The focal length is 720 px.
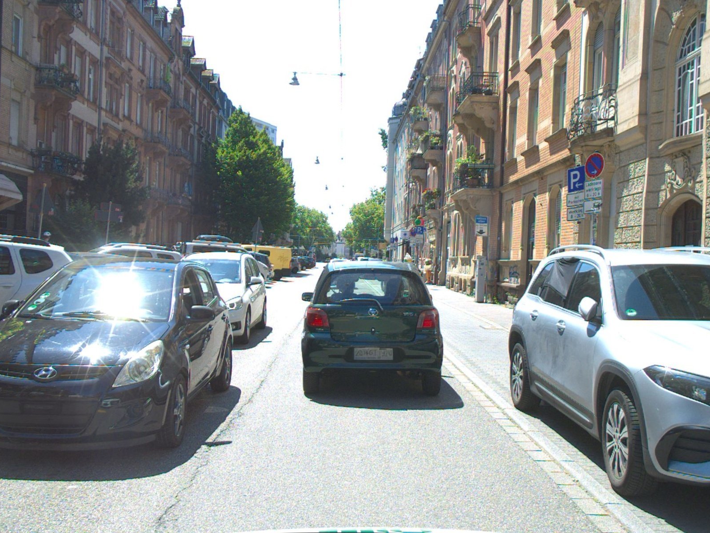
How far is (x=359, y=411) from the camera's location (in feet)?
23.8

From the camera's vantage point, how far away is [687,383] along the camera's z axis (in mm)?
4731

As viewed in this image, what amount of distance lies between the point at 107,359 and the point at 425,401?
3691 millimetres

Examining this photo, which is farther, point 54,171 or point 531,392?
point 54,171

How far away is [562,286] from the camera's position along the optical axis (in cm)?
712

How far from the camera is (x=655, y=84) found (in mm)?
14349

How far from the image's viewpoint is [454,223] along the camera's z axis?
39.5 meters

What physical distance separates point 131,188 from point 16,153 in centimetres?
532

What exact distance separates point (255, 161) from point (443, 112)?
2078 cm

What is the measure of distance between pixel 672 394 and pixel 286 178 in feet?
200

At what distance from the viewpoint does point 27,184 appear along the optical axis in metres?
30.8

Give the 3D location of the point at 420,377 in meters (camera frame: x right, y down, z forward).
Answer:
(0.73, 1.19, 8.05)

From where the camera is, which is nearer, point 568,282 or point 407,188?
point 568,282

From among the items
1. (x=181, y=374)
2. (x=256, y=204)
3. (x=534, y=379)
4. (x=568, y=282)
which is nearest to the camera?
(x=181, y=374)

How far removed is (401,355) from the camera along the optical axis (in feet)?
25.3

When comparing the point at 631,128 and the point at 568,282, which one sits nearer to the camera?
the point at 568,282

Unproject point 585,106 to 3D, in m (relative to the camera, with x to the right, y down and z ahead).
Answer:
(5.87, -3.87, 18.34)

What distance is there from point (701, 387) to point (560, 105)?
17898 mm

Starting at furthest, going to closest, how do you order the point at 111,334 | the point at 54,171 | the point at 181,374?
1. the point at 54,171
2. the point at 181,374
3. the point at 111,334

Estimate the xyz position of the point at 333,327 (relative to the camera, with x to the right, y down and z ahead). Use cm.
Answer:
(-24, 63, 777)

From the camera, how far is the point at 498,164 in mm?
27820

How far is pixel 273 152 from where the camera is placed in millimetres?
63890

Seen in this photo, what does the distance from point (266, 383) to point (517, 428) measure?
337 centimetres
